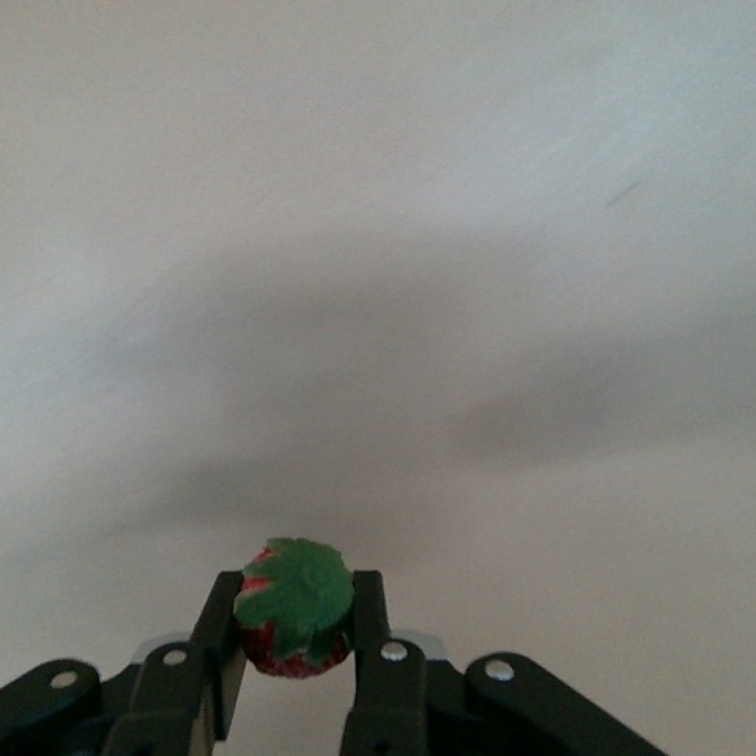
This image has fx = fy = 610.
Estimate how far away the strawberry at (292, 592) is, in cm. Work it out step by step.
True size ≈ 3.1 cm
Edge pixels: (288, 676), (296, 539)
Size in the image = sqrt((296 - 288)^2 + (676 - 539)^2) = 137 px
Distance from the camera = focal length * true size / size in the image = 610 * 3.1 / 137 = 13.8 cm
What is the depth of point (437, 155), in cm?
21.3
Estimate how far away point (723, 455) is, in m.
0.22
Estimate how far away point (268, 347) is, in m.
0.24
